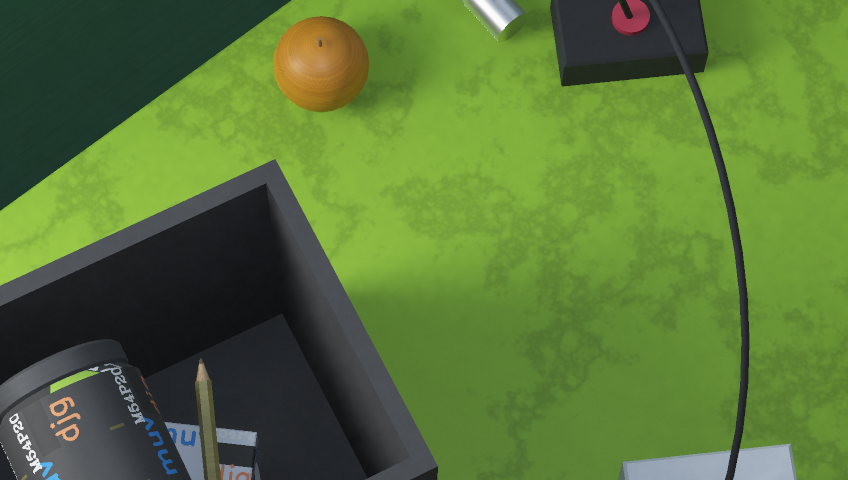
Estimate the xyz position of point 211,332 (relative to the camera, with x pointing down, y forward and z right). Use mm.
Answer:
(57, 1676, -132)

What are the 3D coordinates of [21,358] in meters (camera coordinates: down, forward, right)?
(0.068, 1.562, -0.233)

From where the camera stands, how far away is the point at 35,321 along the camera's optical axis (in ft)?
4.994

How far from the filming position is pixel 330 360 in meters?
1.585

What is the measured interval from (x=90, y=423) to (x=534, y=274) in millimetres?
374

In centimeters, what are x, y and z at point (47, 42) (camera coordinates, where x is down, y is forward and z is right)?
(-15.2, 208.2, -29.0)

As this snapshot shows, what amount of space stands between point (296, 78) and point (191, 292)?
0.616ft

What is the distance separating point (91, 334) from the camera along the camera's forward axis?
158.1 cm

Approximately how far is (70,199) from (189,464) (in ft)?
0.892

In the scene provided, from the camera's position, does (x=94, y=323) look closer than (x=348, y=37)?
Yes

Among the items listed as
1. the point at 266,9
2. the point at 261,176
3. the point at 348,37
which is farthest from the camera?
the point at 266,9

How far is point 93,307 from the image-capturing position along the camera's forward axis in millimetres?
1545

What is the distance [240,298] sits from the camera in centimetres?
164.8

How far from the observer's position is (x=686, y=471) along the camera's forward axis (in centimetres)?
160.4

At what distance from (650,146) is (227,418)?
328mm

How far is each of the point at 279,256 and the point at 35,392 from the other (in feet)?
0.637

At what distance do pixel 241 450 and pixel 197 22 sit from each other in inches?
30.40

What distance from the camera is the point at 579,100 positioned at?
69.52 inches

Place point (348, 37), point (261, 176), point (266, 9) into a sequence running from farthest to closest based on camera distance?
point (266, 9) → point (348, 37) → point (261, 176)

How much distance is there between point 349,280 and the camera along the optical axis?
67.69 inches

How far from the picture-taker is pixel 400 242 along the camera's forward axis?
5.673 ft

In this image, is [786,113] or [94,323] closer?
[94,323]

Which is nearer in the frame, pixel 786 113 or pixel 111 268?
pixel 111 268
